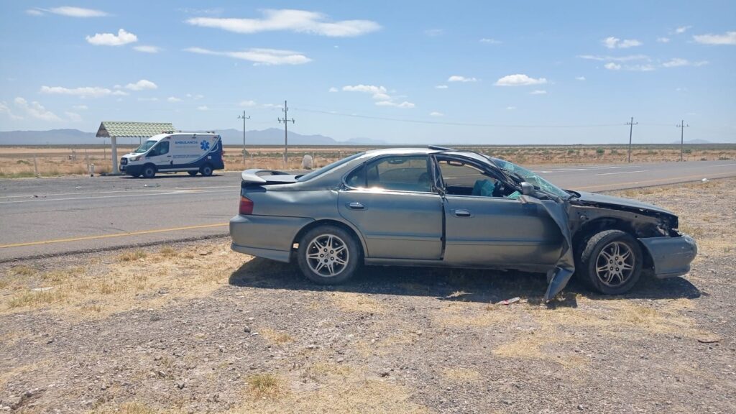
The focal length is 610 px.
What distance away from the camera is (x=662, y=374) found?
4.32 metres

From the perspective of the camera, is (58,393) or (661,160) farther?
(661,160)

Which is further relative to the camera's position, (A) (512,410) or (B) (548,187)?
(B) (548,187)

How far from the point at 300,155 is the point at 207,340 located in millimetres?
72840

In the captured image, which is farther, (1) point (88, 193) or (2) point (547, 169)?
(2) point (547, 169)

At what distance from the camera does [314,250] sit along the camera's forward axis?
6.61 m

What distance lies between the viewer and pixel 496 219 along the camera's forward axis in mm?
6426

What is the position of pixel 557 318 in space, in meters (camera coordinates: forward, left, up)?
(5.56, -1.74, -1.03)

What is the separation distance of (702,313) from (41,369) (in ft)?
18.8

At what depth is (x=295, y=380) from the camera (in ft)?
13.4

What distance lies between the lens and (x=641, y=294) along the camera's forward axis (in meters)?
6.55

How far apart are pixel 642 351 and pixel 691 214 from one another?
369 inches

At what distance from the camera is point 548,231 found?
6.45 m

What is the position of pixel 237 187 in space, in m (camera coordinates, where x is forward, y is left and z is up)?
(21.47, 4.63, 0.68)

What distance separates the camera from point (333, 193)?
21.9 ft

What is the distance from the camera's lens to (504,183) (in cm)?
672

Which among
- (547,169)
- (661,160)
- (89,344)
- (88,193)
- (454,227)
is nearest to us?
(89,344)

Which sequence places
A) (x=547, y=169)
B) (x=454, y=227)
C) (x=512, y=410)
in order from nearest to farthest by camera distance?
(x=512, y=410)
(x=454, y=227)
(x=547, y=169)

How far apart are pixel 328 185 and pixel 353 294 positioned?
1285 mm

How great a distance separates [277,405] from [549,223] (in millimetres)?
3832

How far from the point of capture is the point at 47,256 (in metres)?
8.16

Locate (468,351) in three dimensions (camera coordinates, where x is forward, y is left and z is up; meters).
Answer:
(4.70, -0.78, -1.12)

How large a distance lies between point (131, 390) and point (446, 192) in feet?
13.3
